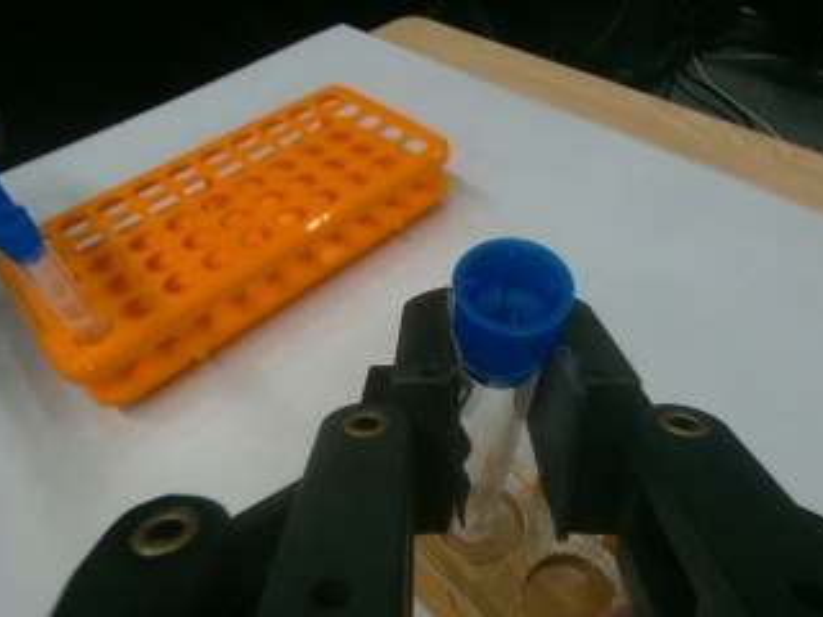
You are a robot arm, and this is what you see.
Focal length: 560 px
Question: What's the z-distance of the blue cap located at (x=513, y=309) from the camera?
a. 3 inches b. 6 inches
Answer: a

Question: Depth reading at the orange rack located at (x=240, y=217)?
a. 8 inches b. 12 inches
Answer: b

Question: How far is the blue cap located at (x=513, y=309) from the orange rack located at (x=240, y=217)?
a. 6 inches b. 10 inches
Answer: b

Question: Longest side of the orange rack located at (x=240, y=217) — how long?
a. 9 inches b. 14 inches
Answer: a

